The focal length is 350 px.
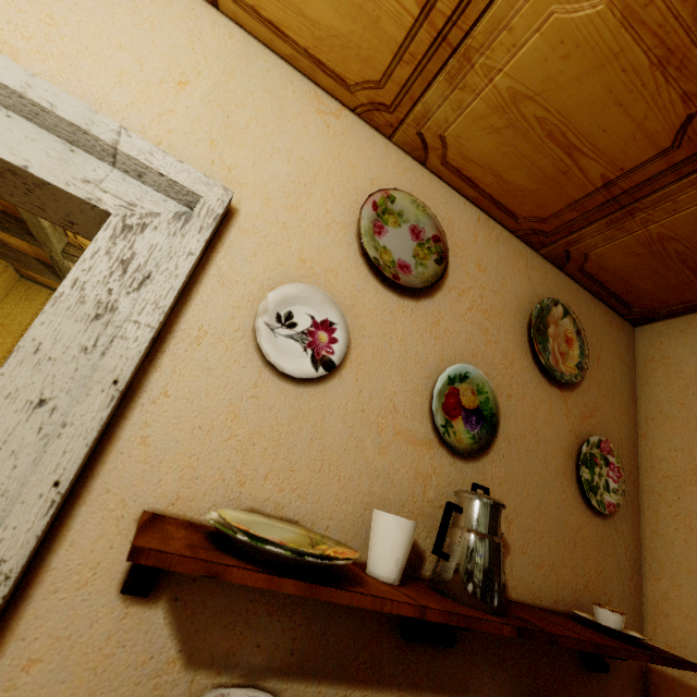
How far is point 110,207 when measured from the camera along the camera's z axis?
820 millimetres

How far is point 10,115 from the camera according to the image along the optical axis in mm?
770

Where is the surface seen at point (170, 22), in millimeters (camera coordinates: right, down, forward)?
(-516, -946, 1011)

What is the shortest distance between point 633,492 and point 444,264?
4.36 feet

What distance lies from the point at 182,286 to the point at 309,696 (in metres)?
0.98

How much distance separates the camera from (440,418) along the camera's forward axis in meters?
1.10

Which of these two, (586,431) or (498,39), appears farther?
(586,431)

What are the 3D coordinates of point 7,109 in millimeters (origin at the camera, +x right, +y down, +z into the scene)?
(-753, -528, 769)

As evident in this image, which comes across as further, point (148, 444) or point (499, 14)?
point (499, 14)

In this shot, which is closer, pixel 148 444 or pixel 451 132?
pixel 148 444

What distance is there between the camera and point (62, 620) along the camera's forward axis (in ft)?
2.09

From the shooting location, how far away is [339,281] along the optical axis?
3.53ft

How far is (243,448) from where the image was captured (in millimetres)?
842

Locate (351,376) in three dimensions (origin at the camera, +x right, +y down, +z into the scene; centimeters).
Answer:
(1, 8, 102)

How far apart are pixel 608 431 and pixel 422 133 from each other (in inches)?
58.1

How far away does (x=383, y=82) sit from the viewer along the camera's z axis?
1.15m

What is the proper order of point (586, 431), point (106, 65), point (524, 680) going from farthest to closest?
point (586, 431) > point (524, 680) > point (106, 65)

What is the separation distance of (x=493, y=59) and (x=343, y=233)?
25.6 inches

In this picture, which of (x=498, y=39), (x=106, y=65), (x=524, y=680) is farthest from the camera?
(x=524, y=680)

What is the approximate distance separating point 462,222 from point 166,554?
1412mm

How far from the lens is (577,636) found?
855 mm

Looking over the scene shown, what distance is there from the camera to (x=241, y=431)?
0.85 meters

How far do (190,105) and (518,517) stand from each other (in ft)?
5.39
